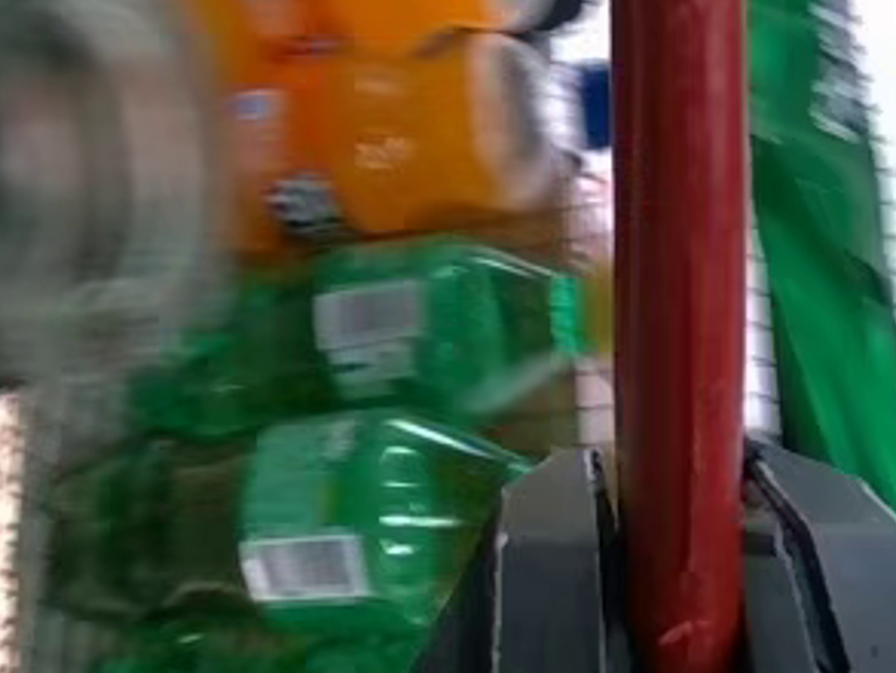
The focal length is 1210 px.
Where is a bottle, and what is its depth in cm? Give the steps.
Location: (337, 527)
Edge pixels: (287, 423), (287, 631)
Size in the image = 631 − 423 = 208 px
True size ≈ 5.9 cm
Depth = focal length × true size / size in the image = 1210 × 5.9 / 208 = 34.3 cm
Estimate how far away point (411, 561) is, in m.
0.320
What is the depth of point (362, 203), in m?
0.401
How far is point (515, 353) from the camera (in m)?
0.381
